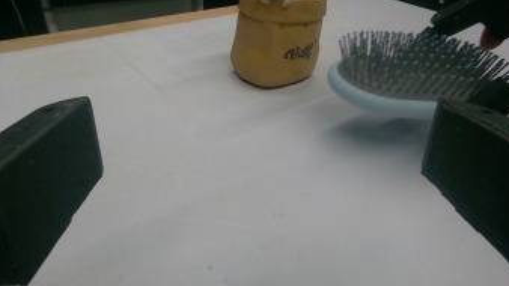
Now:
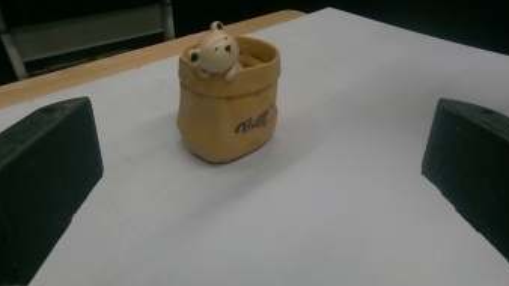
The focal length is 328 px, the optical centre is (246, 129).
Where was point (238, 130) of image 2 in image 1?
[287, 56]
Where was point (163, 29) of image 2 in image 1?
hidden
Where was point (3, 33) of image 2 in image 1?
[46, 11]
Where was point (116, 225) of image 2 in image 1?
[183, 118]
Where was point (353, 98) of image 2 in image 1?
hidden
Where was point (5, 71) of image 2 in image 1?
hidden
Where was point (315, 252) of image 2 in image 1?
[351, 148]
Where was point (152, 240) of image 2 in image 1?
[214, 130]
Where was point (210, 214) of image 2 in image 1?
[260, 119]
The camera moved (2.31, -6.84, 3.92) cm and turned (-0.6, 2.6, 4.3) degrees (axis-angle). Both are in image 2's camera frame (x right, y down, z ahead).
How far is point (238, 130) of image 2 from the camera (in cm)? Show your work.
Same point in image 1: (287, 56)
Lens distortion: small
With the camera's turn undone = (287, 56) rotated by (0.6, -2.6, -4.3) degrees = (266, 50)
Shift in y = 50 - 130 = -80 px
Pixels from centre = 50 - 129 = -79 px
Depth = (focal length * move down - pixels from centre * move ahead) / shift = (328 * (-6.84) - (-79) * 3.92) / (-80) = (-2243.52 - (-309.68)) / (-80) = -1933.84 / (-80) = 24.2 cm
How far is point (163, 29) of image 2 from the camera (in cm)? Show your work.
Same point in image 1: hidden, so can't triangulate
Estimated depth: about 181.1 cm
